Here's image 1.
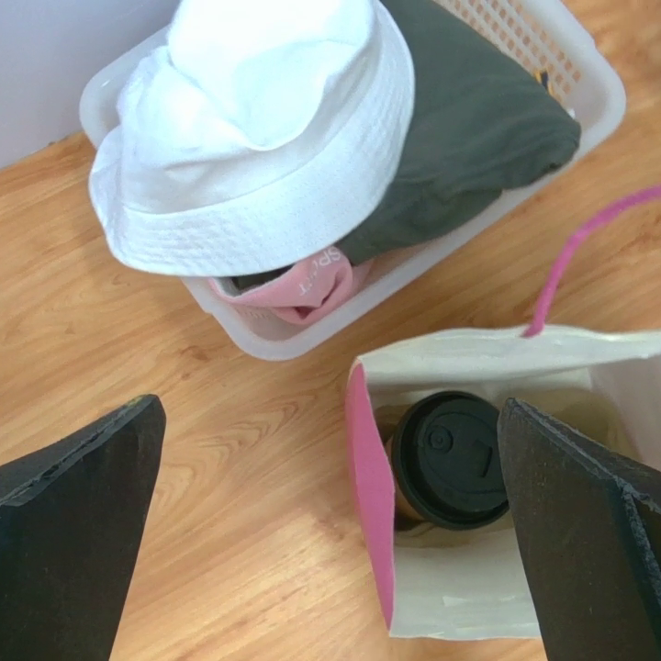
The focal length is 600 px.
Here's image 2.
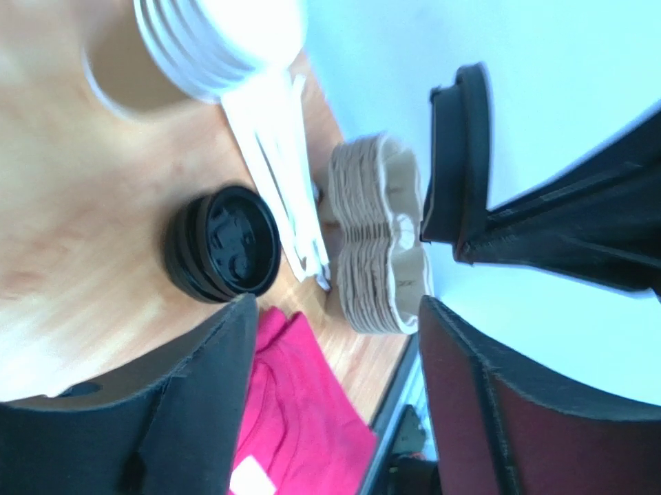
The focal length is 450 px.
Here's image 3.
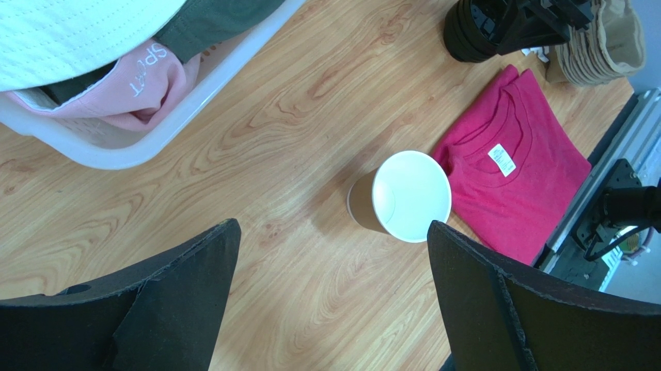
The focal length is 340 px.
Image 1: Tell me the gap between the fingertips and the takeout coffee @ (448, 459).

246 millimetres.

